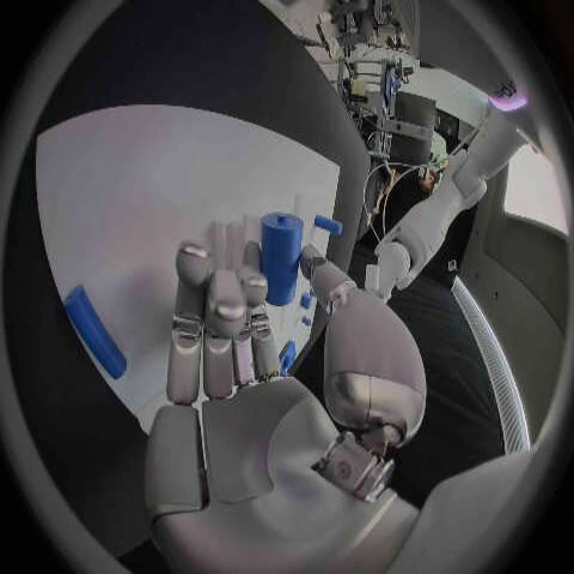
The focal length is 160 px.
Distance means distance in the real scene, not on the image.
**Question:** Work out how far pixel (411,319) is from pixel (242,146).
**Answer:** 1875 mm

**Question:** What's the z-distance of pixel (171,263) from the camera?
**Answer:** 96 mm

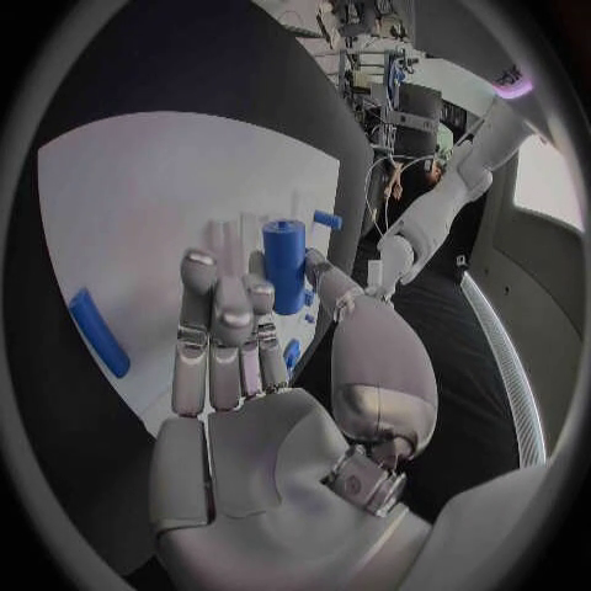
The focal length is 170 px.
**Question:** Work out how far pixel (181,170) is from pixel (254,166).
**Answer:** 69 mm

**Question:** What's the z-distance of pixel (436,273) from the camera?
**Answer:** 2182 mm

